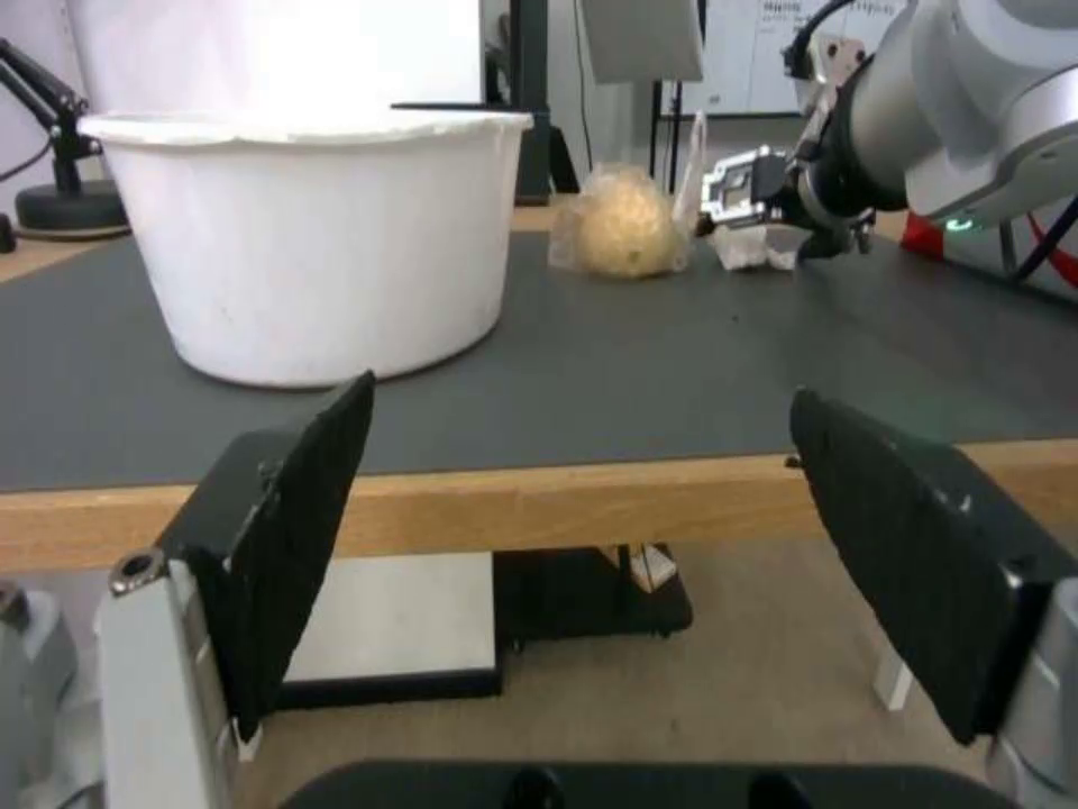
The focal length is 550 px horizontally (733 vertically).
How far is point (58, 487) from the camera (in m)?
0.196
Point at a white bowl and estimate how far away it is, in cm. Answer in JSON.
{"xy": [320, 254], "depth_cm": 22.3}
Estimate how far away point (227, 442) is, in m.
0.220
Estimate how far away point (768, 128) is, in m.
2.953
